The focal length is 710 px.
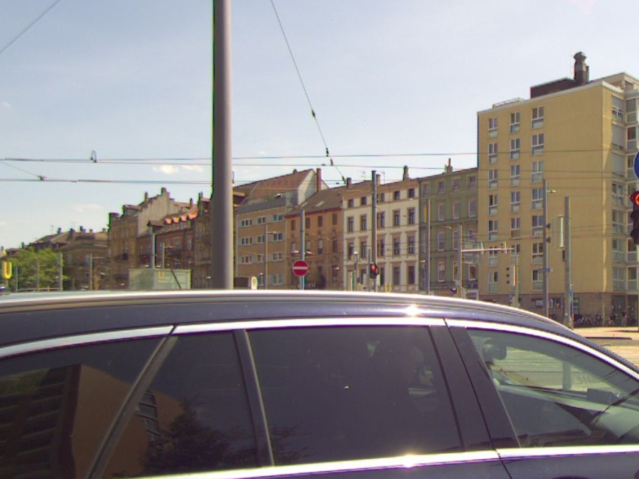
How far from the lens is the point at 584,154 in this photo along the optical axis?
218ft

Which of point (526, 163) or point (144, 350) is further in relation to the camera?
point (526, 163)

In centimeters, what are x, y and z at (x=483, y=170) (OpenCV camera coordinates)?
(1802, -741, 7673)

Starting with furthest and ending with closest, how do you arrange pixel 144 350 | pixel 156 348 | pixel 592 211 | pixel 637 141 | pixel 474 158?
pixel 474 158 > pixel 592 211 > pixel 637 141 > pixel 156 348 > pixel 144 350

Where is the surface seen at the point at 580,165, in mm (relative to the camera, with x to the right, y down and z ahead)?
(25501, -7045, 66926)

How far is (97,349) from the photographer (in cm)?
190

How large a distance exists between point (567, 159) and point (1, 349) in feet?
235

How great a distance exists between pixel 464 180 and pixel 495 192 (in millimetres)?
4886

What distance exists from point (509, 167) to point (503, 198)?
3.26 metres

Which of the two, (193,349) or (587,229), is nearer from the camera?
(193,349)

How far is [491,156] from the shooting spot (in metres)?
76.4

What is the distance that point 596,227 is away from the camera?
213 ft

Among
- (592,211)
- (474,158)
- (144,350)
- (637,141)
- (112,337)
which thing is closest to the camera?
(112,337)

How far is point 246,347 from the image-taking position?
1.99m

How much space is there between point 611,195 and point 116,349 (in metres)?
71.7

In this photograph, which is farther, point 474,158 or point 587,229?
point 474,158

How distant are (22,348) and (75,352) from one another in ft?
0.55

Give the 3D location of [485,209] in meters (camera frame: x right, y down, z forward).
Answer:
(18.19, -3.18, 76.05)

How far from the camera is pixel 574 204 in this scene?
6706cm

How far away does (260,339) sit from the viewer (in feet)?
6.32

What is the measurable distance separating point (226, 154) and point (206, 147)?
0.26 metres

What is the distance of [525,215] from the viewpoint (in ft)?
235

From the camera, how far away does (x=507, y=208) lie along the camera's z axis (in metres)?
73.7
